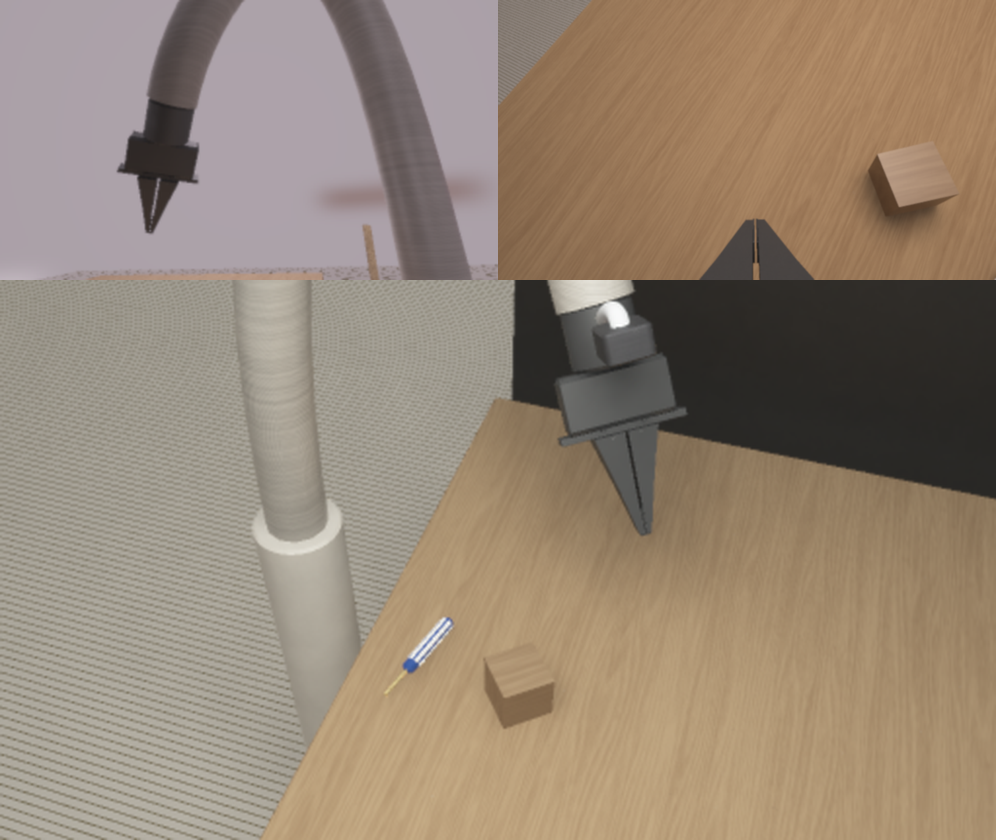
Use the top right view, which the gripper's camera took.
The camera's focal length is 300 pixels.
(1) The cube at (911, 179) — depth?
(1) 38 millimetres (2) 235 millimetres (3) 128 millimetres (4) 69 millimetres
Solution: (2) 235 millimetres
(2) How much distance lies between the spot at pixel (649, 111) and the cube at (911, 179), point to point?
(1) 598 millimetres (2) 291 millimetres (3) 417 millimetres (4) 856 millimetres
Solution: (2) 291 millimetres
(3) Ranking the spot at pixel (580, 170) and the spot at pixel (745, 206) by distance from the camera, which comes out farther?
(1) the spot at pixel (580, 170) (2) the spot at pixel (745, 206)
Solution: (1) the spot at pixel (580, 170)
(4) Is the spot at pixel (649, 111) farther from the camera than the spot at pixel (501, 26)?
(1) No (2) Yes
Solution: (1) No
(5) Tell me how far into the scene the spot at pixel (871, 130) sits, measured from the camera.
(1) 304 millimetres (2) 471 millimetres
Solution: (1) 304 millimetres
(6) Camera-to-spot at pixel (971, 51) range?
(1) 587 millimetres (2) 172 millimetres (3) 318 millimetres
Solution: (3) 318 millimetres
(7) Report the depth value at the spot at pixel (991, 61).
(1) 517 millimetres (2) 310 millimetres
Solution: (2) 310 millimetres
